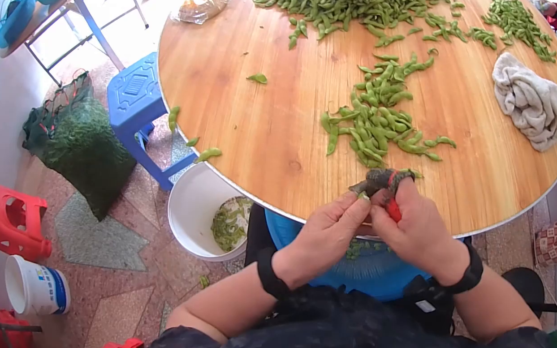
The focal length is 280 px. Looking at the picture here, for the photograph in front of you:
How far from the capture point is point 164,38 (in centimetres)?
55.8

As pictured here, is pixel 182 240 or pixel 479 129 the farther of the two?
pixel 182 240

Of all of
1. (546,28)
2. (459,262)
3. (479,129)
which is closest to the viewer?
(459,262)

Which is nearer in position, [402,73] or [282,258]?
[282,258]

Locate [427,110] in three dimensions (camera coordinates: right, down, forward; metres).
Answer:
(0.250, -0.106, 0.408)

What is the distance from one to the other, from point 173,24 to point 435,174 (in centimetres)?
65.5

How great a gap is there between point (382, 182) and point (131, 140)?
1154 millimetres

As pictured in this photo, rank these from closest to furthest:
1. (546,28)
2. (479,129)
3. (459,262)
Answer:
1. (459,262)
2. (479,129)
3. (546,28)

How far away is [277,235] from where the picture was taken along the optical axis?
503mm

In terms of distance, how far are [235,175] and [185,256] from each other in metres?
0.916

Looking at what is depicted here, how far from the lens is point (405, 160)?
38.7cm

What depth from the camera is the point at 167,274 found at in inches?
45.12

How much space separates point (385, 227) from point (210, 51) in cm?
46.9

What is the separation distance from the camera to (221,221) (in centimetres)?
115.7

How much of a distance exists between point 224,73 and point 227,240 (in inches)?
31.76

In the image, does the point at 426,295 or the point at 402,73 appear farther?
the point at 402,73

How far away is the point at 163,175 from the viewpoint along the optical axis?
1.184 m

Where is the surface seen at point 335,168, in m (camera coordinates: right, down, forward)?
(0.084, -0.009, 0.400)

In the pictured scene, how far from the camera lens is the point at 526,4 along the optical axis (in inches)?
19.33

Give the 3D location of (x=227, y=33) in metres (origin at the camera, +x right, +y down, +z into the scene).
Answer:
(-0.123, -0.294, 0.532)

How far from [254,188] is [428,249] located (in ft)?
0.825

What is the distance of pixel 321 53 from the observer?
0.478 meters

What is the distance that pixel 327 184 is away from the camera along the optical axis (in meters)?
0.394
